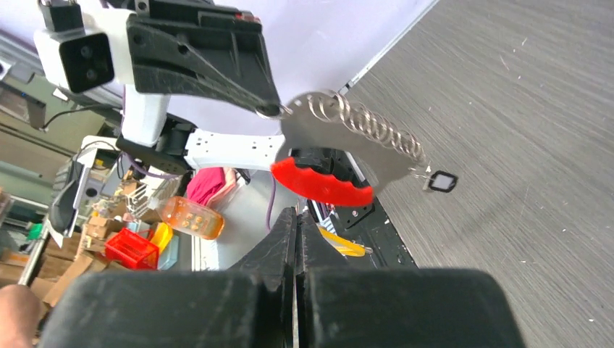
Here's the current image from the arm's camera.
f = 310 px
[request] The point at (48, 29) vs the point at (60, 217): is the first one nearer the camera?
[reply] Yes.
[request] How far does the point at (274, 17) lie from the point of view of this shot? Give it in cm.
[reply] 68.5 cm.
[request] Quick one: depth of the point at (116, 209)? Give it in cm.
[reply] 337.3 cm.
